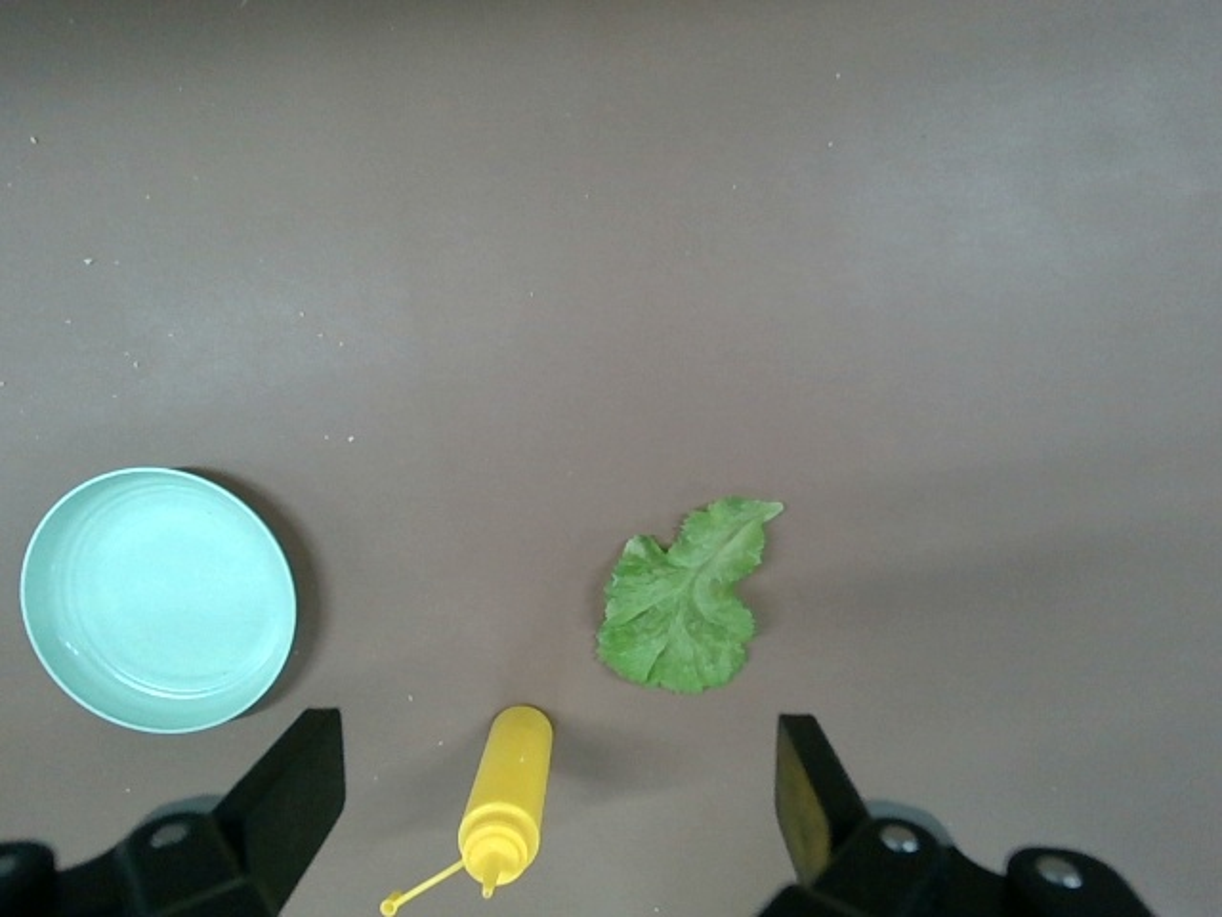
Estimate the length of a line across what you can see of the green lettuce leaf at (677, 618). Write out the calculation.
Physical size ≈ 13.9 cm
Opposite edges: (662, 687), (703, 508)
Size in pixels = √((703 − 662)² + (687 − 508)²) = 184 px
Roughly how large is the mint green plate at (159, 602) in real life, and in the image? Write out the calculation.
Physical size ≈ 19.8 cm
Opposite edges: (21, 600), (294, 600)
Size in pixels = 294 − 21 = 273 px
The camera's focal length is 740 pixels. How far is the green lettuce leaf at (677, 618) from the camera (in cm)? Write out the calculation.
Distance from the camera = focal length × physical size / size in pixels = 740 × 13.9 / 184 = 55.9 cm
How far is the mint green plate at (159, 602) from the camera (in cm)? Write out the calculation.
Distance from the camera = focal length × physical size / size in pixels = 740 × 19.8 / 273 = 53.7 cm
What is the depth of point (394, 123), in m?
0.51
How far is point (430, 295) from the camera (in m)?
0.53
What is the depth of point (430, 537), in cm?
54.9
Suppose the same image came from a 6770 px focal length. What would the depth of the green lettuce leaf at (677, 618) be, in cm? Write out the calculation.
Distance from the camera = focal length × physical size / size in pixels = 6770 × 13.9 / 184 = 511.4 cm
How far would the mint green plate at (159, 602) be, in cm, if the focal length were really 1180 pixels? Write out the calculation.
Distance from the camera = focal length × physical size / size in pixels = 1180 × 19.8 / 273 = 85.6 cm
